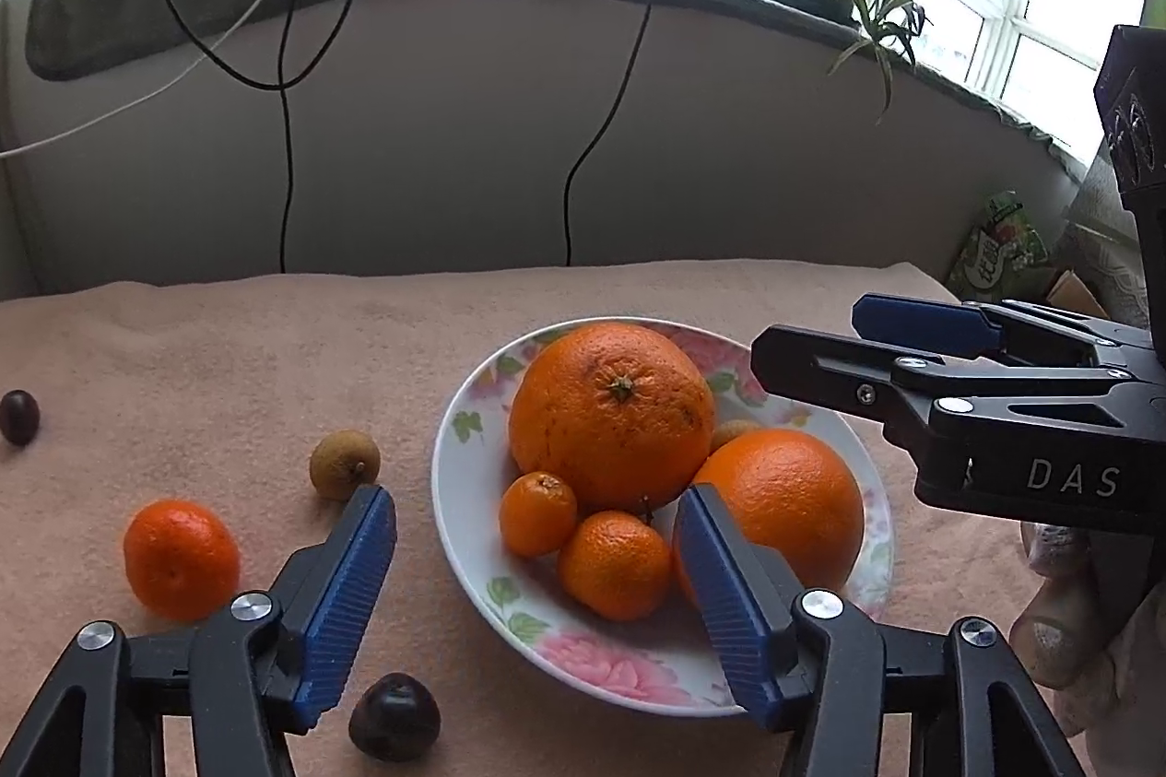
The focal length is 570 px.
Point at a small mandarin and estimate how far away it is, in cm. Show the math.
Pixel: (536, 514)
Endpoints: (499, 526), (576, 502)
Span in pixels = √((576 - 499)² + (526 - 502)²) = 81 px
Actual span ≈ 2.5 cm
Depth = focal length · actual span / span in pixels = 570 · 2.5 / 81 = 17.6 cm
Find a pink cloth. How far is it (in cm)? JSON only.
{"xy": [180, 344], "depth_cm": 24.4}
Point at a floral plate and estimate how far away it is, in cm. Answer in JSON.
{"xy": [613, 666], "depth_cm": 14.2}
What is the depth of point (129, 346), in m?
0.236
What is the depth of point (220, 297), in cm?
27.7
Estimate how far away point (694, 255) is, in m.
0.553
